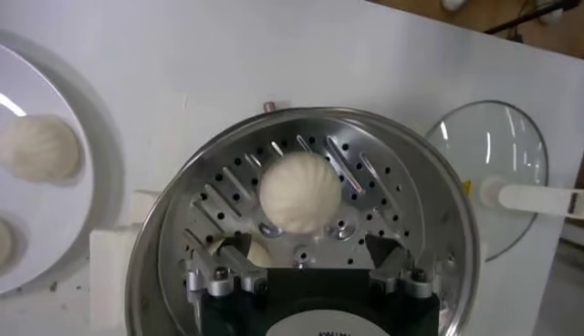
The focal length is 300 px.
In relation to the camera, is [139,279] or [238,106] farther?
[238,106]

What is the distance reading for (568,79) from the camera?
53.2cm

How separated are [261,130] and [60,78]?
280mm

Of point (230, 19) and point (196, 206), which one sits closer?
point (196, 206)

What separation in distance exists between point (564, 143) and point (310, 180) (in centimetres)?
57.4

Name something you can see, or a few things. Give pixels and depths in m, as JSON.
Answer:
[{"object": "lid", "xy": [484, 155], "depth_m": 0.518}, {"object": "plate", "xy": [69, 215], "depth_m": 0.374}, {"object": "back baozi", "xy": [258, 256], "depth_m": 0.283}]

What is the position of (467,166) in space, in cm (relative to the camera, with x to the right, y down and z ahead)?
(29.8, -0.5, 51.4)

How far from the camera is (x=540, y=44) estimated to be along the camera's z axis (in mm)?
1302

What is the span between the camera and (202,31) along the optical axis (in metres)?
0.391

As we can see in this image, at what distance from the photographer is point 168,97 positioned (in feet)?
1.296

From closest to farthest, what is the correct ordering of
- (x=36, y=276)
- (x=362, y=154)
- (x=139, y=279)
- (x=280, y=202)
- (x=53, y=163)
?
1. (x=139, y=279)
2. (x=280, y=202)
3. (x=362, y=154)
4. (x=53, y=163)
5. (x=36, y=276)

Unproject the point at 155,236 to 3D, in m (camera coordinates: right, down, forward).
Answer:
(-0.124, 0.059, 0.265)

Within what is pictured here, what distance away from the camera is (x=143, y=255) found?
0.219 m

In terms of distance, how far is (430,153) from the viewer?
24.6cm

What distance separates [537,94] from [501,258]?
30.8 centimetres

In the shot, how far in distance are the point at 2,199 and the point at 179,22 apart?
313mm

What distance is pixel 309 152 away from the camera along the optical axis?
0.979 feet

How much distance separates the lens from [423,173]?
296 mm
